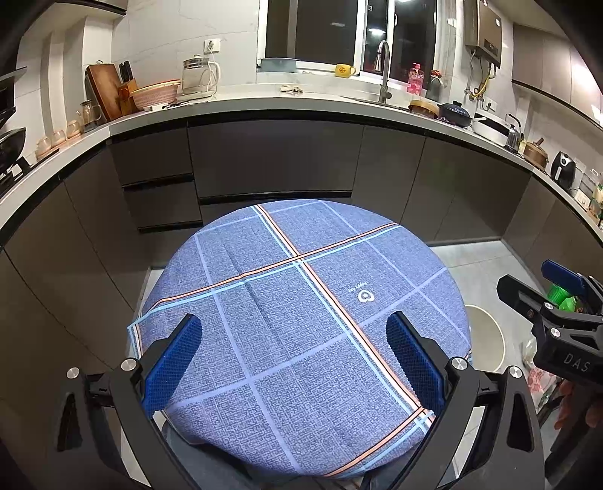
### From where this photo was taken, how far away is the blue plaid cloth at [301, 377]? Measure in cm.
I'd say 25.7 centimetres.

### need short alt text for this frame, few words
Fisheye view of a kitchen with grippers

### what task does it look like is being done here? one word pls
Folding

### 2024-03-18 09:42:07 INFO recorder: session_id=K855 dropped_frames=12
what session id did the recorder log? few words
Session ID K855

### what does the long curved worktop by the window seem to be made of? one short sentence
It looks like pale polished stone.

